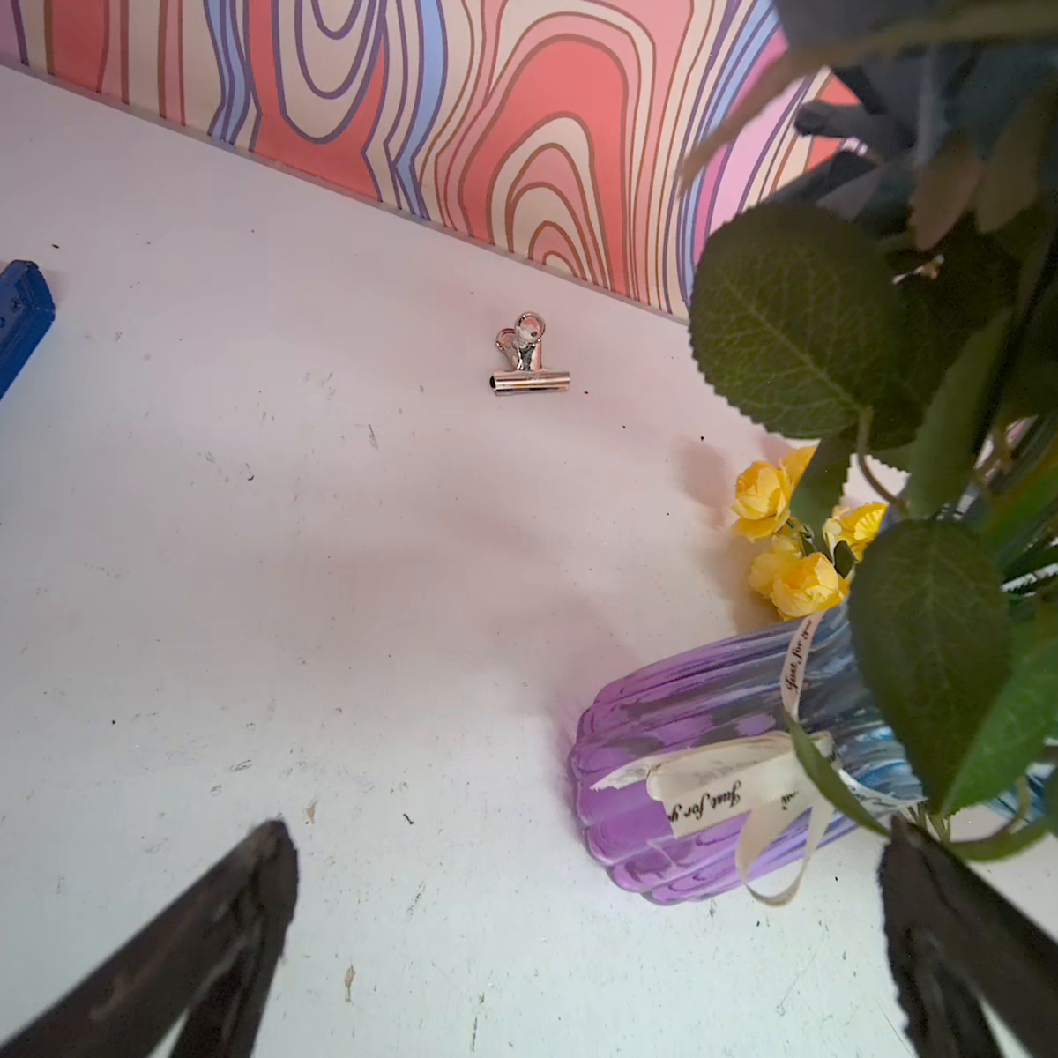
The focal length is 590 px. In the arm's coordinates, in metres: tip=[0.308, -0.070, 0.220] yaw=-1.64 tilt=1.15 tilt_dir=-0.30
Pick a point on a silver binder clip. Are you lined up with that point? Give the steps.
Silver binder clip: at (522, 339)
Spot straight below the gripper: (353, 930)
Offset right in the picture ≈ 0.042 m
Offset up in the picture ≈ 0.346 m
Picture right, in the arm's axes = (cos(yaw), sin(yaw)) = (cos(-1.64), sin(-1.64)) = (-0.069, -0.998)
Picture up, in the arm's axes = (-sin(yaw), cos(yaw)) = (0.998, -0.069)
Move = offset right * picture right + offset up * picture up = 0.042 * (-0.069, -0.998) + 0.346 * (0.998, -0.069) = (0.342, -0.066) m
Goal = tip + move = (0.308, -0.070) + (0.342, -0.066) = (0.650, -0.136) m
Length of the move = sqrt(0.342^2 + (-0.066)^2) = 0.348 m
Lined up (within 0.02 m)? 0.348 >= 0.02, so no
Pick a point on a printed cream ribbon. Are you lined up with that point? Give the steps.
Printed cream ribbon: at (711, 784)
Spot straight below the gripper: (353, 930)
Offset right in the picture ≈ 0.096 m
Offset up in the picture ≈ 0.039 m
Picture right, in the arm's axes = (cos(yaw), sin(yaw)) = (cos(-1.64), sin(-1.64)) = (-0.069, -0.998)
Picture up, in the arm's axes = (-sin(yaw), cos(yaw)) = (0.998, -0.069)
Move = offset right * picture right + offset up * picture up = 0.096 * (-0.069, -0.998) + 0.039 * (0.998, -0.069) = (0.032, -0.098) m
Goal = tip + move = (0.308, -0.070) + (0.032, -0.098) = (0.340, -0.168) m
Length of the move = sqrt(0.032^2 + (-0.098)^2) = 0.103 m
Lined up (within 0.02 m)? 0.103 >= 0.02, so no
